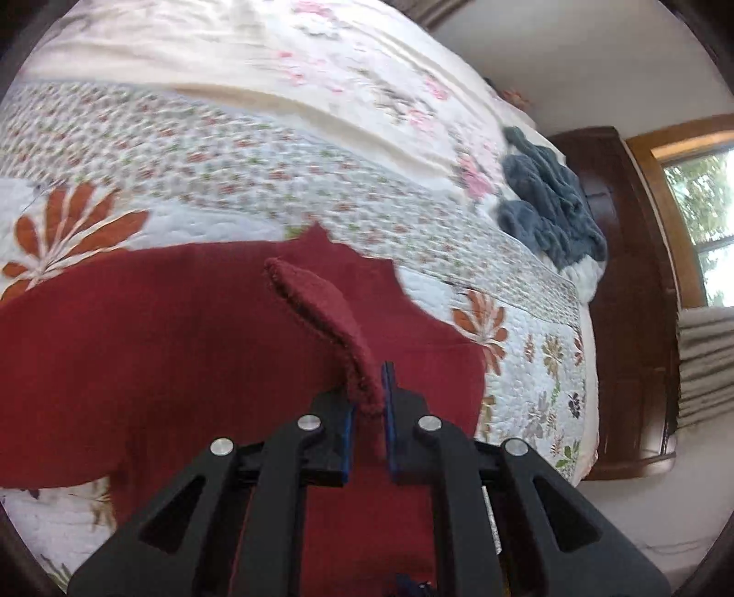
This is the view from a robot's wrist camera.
From where this photo was taken, how far away is pixel [378, 318]? Answer in millimeters. Roughly is fine. Just the number.
Answer: 338
For pixel [214, 283] and pixel [315, 94], which is farther from the camera?
Answer: pixel [315, 94]
distance from camera to pixel [516, 324]? Answer in millimeters. Roughly is fine. Just the number.
Answer: 544
